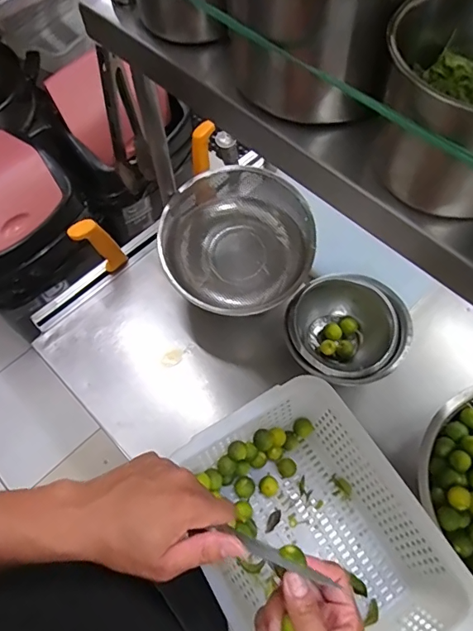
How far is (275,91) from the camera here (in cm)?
36.7

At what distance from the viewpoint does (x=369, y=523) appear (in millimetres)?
596

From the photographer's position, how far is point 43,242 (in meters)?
1.22

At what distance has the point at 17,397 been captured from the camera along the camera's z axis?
152.7 cm

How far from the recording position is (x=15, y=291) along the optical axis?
1.25 m

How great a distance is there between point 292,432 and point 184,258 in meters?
0.30

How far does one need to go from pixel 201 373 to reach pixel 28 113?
3.393 ft

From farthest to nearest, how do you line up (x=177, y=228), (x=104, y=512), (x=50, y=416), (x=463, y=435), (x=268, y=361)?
(x=50, y=416), (x=268, y=361), (x=177, y=228), (x=463, y=435), (x=104, y=512)

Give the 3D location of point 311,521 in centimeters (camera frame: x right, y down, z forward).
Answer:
(9.7, 26.6, 60.0)

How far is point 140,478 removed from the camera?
39.8cm

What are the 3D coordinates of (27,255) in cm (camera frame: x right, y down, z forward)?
(-54.5, -15.5, 120.3)

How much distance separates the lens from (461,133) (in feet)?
0.90

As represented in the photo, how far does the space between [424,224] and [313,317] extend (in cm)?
36.5

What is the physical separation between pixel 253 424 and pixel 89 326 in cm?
32.7

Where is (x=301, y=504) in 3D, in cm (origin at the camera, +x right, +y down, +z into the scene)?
(8.5, 24.8, 60.7)

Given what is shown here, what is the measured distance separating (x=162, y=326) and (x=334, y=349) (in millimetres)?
270

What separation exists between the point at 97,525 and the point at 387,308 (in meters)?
0.47

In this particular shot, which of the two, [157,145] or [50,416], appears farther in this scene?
[50,416]

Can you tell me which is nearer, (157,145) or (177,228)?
(157,145)

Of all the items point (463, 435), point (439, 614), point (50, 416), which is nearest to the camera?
point (439, 614)

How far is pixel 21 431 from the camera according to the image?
1456mm

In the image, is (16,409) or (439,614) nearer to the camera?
(439,614)

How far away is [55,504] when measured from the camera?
0.37 metres
